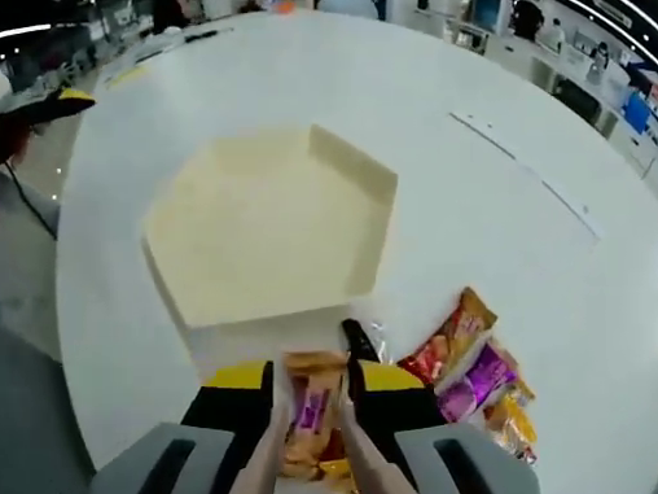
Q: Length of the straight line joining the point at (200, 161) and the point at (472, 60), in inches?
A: 33.0
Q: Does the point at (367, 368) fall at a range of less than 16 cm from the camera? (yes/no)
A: Yes
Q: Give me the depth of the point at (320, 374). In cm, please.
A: 14.5
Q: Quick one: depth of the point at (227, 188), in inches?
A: 9.9
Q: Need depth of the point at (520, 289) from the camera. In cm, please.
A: 20.0
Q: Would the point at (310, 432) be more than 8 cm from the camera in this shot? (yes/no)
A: Yes
